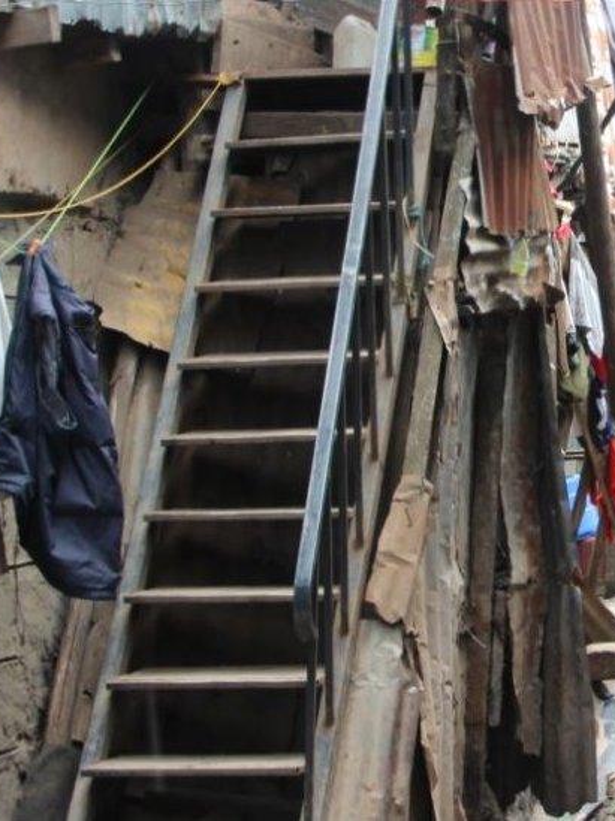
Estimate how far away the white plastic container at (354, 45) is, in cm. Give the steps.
Endpoints: (353, 14), (353, 70)
True size: about 27.3 cm
Size in the image = 70 - 14 = 56 px
Focal length: about 1670 px
Distance from the camera = focal length * true size / size in the image = 1670 * 27.3 / 56 = 814.1 cm
